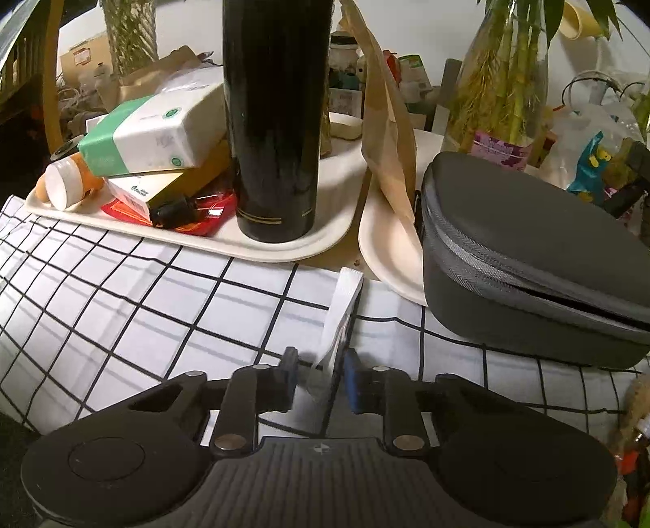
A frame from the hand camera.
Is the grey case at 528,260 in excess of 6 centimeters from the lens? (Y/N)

Y

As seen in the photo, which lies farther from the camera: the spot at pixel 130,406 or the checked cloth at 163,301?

I think the checked cloth at 163,301.

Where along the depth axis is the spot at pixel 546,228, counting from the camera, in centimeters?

It's 14.2 centimeters away.

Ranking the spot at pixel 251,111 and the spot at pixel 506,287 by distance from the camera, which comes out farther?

The spot at pixel 251,111, by depth.

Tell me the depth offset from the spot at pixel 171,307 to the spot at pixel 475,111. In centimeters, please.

The spot at pixel 475,111 is 6.1 centimeters farther back.

